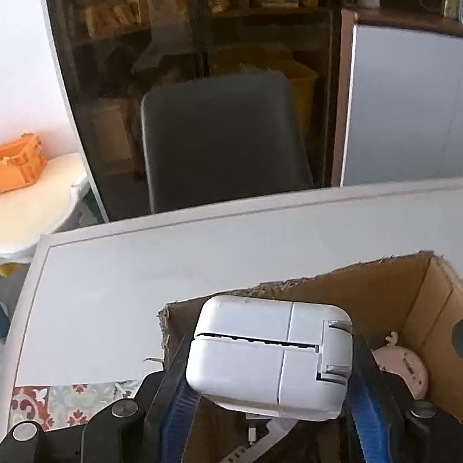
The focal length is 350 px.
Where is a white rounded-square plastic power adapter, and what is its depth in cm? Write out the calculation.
Position in the image: (269, 360)
Edges: (190, 351), (351, 366)
Size in the image = √((351 - 190)² + (366 - 351)²) = 162 px
Physical size ≈ 4.3 cm
Distance from the camera = focal length · physical size / size in the image = 350 · 4.3 / 162 = 9.3 cm
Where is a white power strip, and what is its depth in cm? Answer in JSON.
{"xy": [246, 457], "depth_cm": 26.2}
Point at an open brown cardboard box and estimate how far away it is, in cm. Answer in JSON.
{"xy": [427, 316], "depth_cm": 31.1}
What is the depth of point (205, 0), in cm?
80.4
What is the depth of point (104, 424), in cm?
6.7
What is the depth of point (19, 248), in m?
0.89
